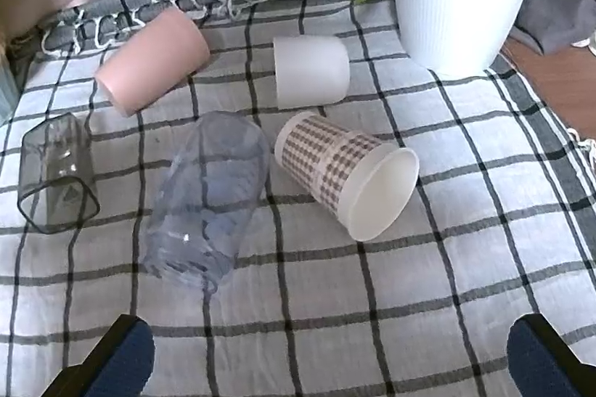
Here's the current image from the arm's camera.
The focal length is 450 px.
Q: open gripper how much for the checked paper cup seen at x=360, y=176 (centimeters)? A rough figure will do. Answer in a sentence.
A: The checked paper cup seen at x=360, y=176 is roughly 6 cm across.
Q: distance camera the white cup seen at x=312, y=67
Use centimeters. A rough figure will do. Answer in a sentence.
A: The z-distance from the camera to the white cup seen at x=312, y=67 is 37 cm.
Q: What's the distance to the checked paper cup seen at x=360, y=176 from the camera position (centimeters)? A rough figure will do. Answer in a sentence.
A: The checked paper cup seen at x=360, y=176 appears at a camera distance of 29 cm.
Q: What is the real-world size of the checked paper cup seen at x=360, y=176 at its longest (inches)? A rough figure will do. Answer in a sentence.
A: Physically, the checked paper cup seen at x=360, y=176 is about 4 in in length.
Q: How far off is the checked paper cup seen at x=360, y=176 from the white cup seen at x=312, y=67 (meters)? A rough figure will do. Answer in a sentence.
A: The white cup seen at x=312, y=67 and the checked paper cup seen at x=360, y=176 are 0.13 m apart.
